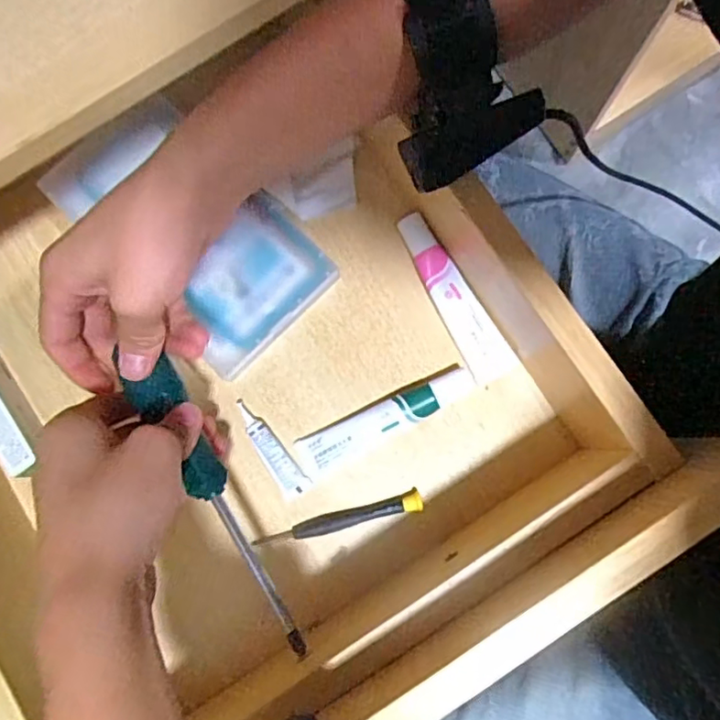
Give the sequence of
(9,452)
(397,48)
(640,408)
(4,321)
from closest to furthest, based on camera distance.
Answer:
(397,48), (640,408), (9,452), (4,321)

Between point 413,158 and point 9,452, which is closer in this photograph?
point 413,158

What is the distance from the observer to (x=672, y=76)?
0.89 metres

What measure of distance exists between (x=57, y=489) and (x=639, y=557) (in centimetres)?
24.2

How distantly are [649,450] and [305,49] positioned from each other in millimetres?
250

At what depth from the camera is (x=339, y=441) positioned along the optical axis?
1.207ft

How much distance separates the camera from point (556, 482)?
1.200 feet

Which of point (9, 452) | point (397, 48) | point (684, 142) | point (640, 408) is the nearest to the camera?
point (397, 48)

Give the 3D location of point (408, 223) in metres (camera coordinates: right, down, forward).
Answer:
(0.032, -0.090, 0.383)

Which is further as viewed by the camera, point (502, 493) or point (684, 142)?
point (684, 142)

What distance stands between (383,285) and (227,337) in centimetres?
10.9

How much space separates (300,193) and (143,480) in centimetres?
22.7

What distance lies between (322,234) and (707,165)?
35.06 inches

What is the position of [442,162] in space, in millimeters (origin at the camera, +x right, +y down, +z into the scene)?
(42, -100, 295)

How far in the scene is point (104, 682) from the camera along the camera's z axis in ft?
0.64

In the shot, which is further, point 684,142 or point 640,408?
point 684,142

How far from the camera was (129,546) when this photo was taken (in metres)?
0.23

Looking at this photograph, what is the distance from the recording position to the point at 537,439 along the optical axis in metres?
0.37

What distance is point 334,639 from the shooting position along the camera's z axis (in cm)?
35.5

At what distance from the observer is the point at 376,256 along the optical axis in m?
0.39

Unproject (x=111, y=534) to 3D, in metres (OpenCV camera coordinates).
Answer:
(-0.098, 0.069, 0.230)

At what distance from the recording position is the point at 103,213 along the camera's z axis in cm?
27.9

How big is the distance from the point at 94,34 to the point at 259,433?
0.756ft
